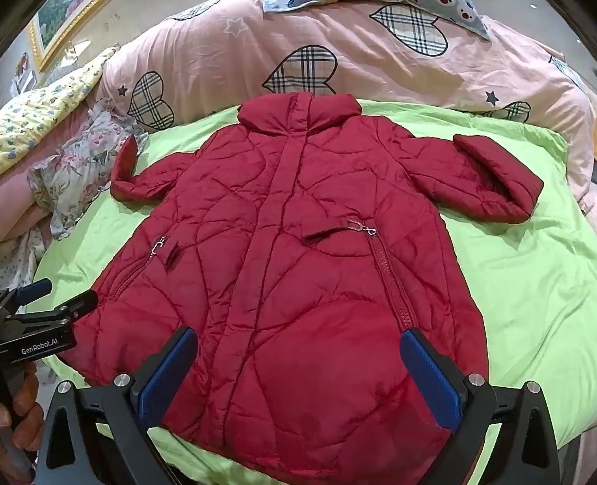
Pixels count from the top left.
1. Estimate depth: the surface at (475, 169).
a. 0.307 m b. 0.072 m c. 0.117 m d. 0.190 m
a
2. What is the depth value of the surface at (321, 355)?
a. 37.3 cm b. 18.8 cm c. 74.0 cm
b
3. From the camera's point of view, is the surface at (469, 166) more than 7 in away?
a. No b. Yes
b
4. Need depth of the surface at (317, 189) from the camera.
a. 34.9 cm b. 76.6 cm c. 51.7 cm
a
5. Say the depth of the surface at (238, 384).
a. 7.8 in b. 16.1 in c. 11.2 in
a
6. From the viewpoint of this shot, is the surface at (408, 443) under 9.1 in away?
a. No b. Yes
b
